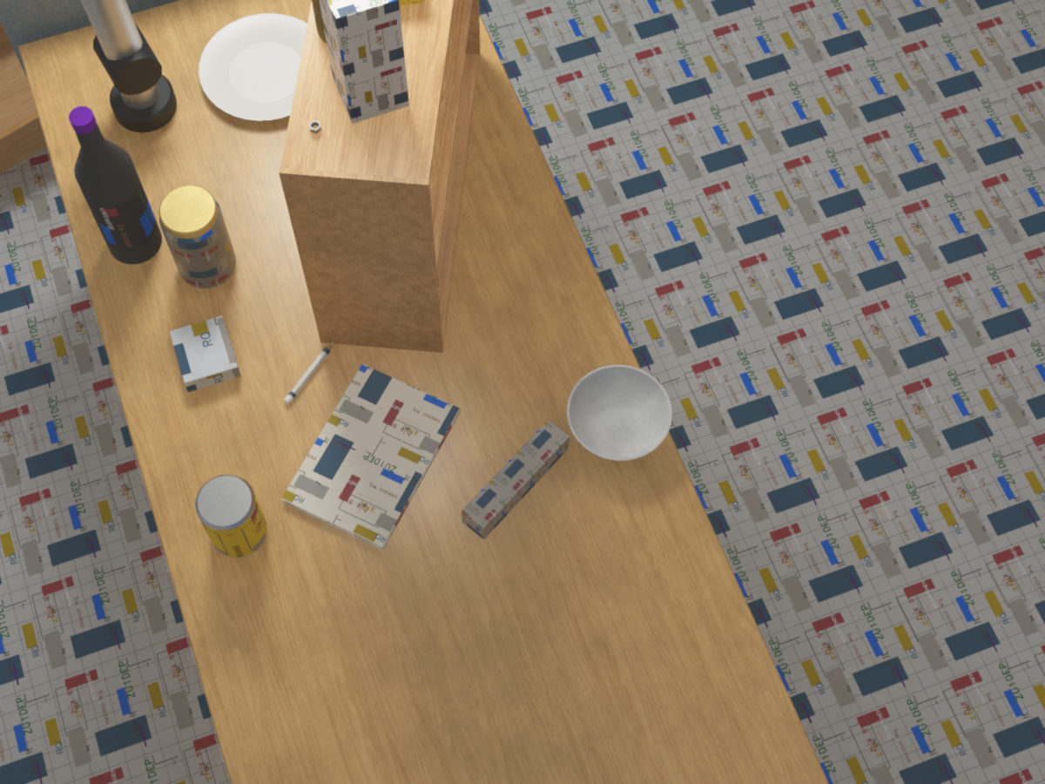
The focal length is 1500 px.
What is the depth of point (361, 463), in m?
1.980
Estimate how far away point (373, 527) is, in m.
1.942
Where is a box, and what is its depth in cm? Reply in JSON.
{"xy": [515, 479], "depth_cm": 193.9}
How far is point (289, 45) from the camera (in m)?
2.277
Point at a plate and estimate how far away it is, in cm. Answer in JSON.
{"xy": [253, 65], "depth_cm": 226.2}
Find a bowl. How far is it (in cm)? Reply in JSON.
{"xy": [619, 412], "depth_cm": 202.3}
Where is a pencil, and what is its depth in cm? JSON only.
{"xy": [307, 374], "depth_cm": 203.7}
